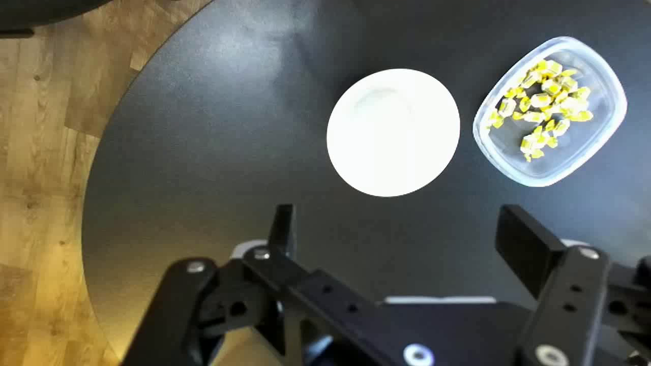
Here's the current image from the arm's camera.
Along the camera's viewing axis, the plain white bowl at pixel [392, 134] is 52.0 cm out.
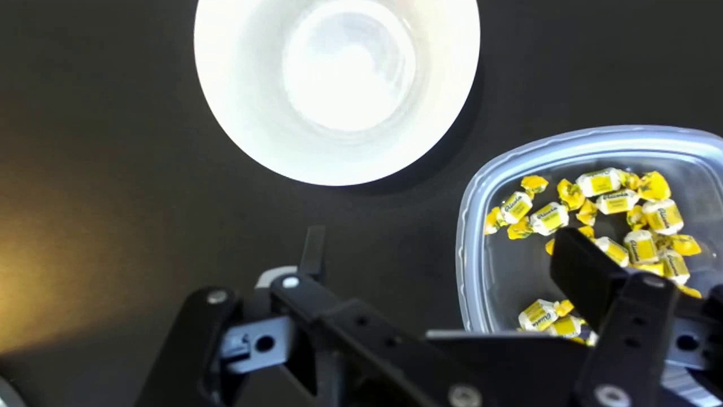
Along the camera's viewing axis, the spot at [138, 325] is 34.9 cm out.
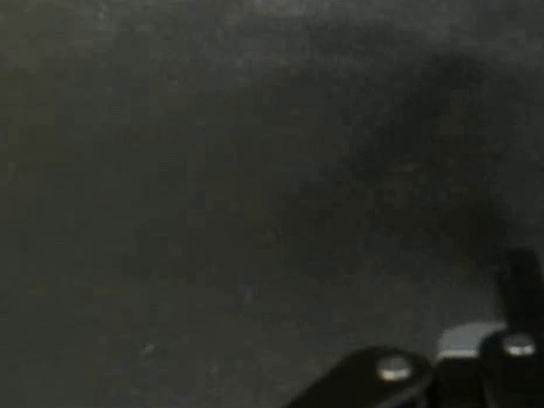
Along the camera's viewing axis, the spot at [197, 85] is 17.4 cm out.
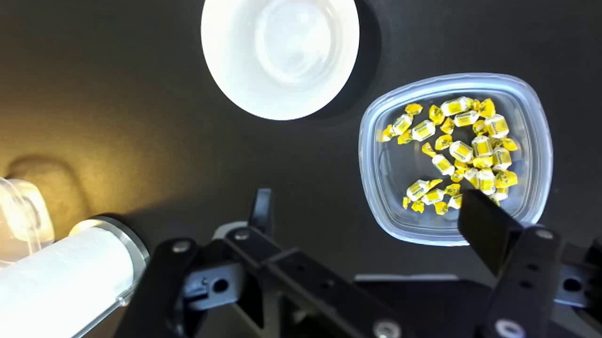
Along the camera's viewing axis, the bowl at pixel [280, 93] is 39.9 cm out.
